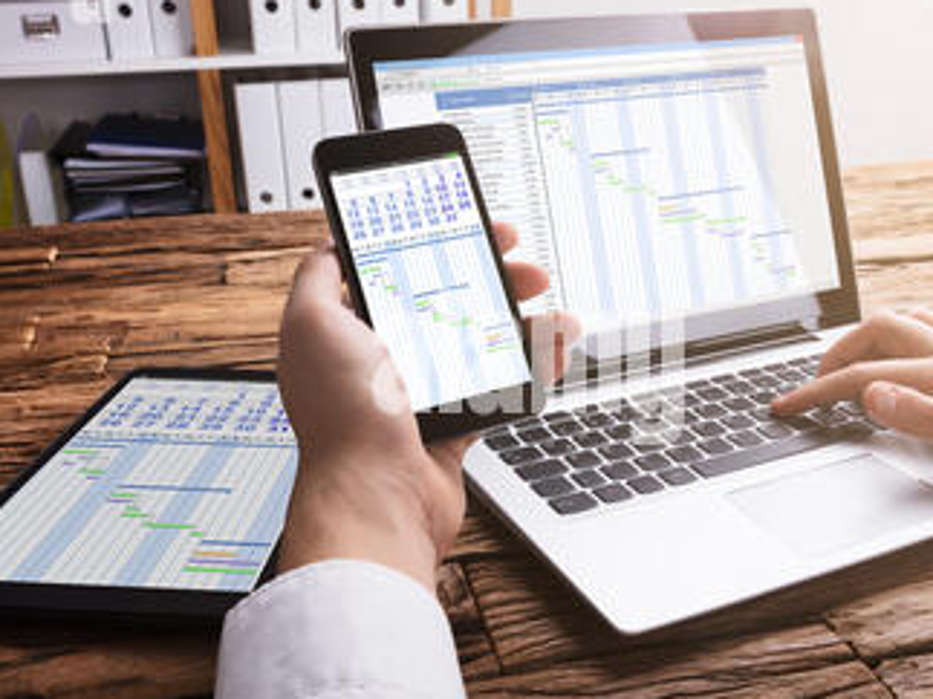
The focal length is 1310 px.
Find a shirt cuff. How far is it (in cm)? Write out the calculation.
Position in the image: (336, 645)
Opposite edges: (220, 651), (452, 639)
Apparent size = √((452 − 220)² + (651 − 639)²) = 232 px
Real size ≈ 8.9 cm
Distance from the camera = focal length × real size ÷ apparent size = 1310 × 8.9 ÷ 232 = 50.3 cm
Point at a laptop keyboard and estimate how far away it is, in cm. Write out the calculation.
Position in the image: (668, 437)
Opposite edges: (509, 466), (856, 405)
Apparent size = √((856 − 509)² + (466 − 405)²) = 352 px
Real size ≈ 18.7 cm
Distance from the camera = focal length × real size ÷ apparent size = 1310 × 18.7 ÷ 352 = 69.6 cm
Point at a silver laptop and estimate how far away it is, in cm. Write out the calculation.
Position in the image: (677, 301)
Opposite edges: (556, 24), (792, 584)
Apparent size = √((792 − 556)² + (584 − 24)²) = 608 px
Real size ≈ 35.3 cm
Distance from the camera = focal length × real size ÷ apparent size = 1310 × 35.3 ÷ 608 = 76.1 cm
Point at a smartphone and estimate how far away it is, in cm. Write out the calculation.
Position in the image: (428, 275)
Opposite edges: (371, 134), (489, 426)
Apparent size = √((489 − 371)² + (426 − 134)²) = 315 px
Real size ≈ 16.2 cm
Distance from the camera = focal length × real size ÷ apparent size = 1310 × 16.2 ÷ 315 = 67.4 cm
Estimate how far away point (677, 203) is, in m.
0.788
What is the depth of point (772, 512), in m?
0.635
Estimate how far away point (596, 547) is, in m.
0.604
